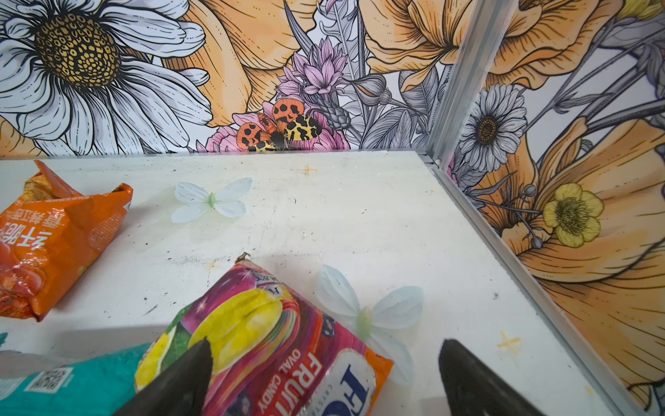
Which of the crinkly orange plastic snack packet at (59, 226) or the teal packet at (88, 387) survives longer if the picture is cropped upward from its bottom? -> The crinkly orange plastic snack packet
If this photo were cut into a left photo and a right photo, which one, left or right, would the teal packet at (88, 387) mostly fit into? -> Left
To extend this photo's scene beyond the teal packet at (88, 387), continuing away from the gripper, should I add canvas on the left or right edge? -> Left
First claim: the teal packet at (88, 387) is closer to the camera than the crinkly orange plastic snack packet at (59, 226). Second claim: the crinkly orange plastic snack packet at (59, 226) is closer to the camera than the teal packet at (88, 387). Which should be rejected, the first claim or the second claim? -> The second claim
